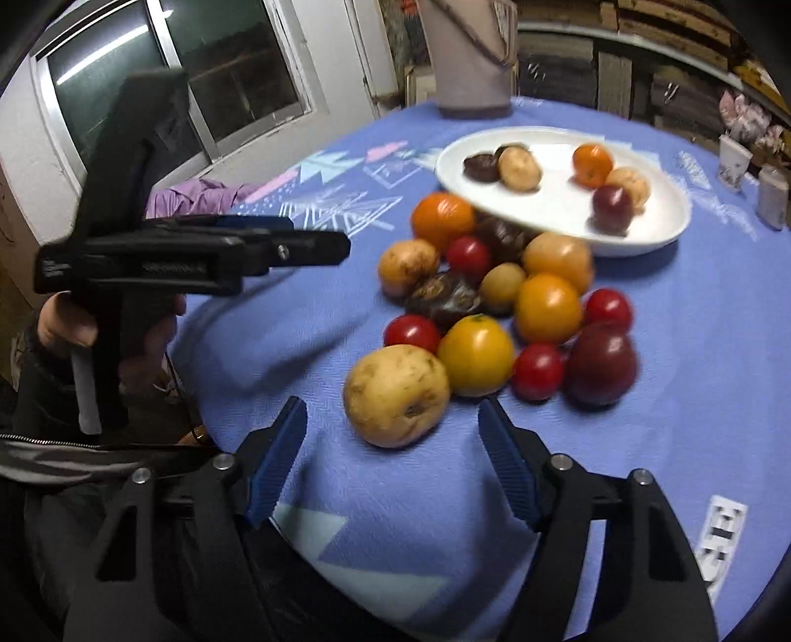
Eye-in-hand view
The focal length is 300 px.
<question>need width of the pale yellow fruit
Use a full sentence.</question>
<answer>The real width of the pale yellow fruit is roughly 4.6 cm.</answer>
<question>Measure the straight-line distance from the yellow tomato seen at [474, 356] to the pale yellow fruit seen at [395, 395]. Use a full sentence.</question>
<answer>The distance separating the yellow tomato and the pale yellow fruit is roughly 4.0 cm.</answer>
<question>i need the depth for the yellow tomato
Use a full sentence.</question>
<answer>The distance from the camera to the yellow tomato is 12.9 cm.</answer>
